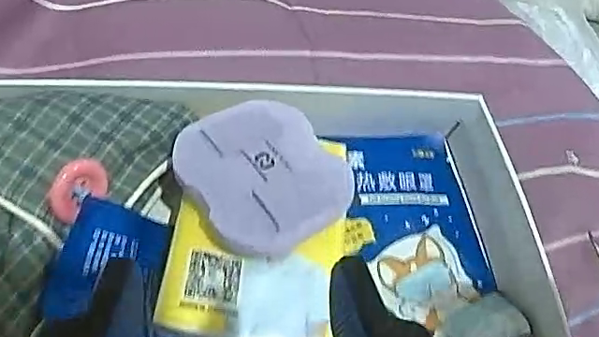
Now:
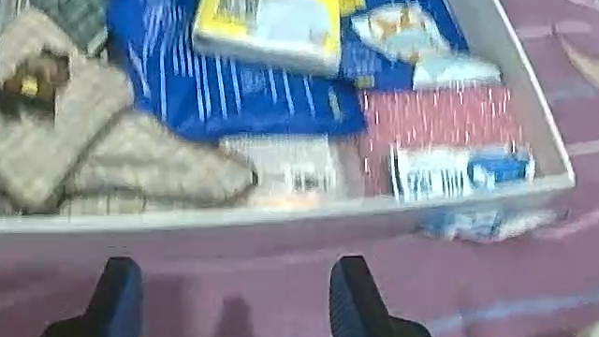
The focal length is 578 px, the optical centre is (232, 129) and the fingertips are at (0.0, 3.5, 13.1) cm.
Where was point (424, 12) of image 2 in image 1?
[443, 235]
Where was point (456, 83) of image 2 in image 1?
out of view
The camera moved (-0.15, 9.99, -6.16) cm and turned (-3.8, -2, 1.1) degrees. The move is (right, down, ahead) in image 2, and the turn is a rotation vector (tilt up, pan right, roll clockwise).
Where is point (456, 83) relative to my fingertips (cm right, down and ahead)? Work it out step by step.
In image 1: out of view, so can't triangulate
Estimated depth ≈ 28.1 cm
Right of the camera ≈ 11.5 cm
Down from the camera ≈ -2.4 cm
From the fingertips = (right, down, depth) − fingertips = (11.5, -2.4, 28.1) − (0.0, 3.5, 13.1) = (11.5, -5.9, 15.0) cm
Between the fingers? no
